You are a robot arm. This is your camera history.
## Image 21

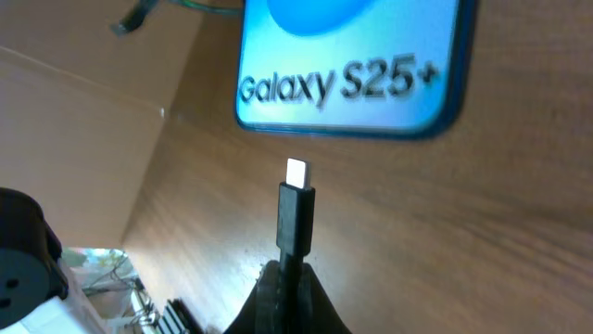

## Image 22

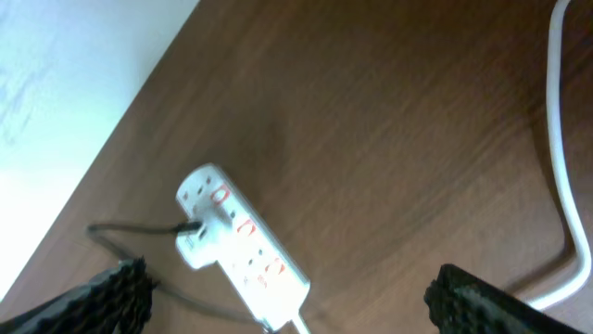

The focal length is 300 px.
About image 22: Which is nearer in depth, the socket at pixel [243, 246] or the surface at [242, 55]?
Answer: socket at pixel [243, 246]
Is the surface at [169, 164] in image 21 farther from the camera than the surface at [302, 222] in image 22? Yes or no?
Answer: Yes
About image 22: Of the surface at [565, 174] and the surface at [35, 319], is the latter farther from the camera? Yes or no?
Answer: No
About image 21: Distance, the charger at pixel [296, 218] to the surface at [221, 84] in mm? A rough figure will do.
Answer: 617
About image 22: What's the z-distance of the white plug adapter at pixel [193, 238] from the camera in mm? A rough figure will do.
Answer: 326
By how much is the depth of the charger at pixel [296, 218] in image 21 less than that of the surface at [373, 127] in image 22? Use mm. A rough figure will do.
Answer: 227
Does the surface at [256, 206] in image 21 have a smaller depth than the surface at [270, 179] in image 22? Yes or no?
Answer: No
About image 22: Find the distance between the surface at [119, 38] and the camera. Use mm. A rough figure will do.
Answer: 403
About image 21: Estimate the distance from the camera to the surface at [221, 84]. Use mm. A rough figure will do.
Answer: 651
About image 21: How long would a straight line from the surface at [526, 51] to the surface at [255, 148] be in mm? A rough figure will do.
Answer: 380
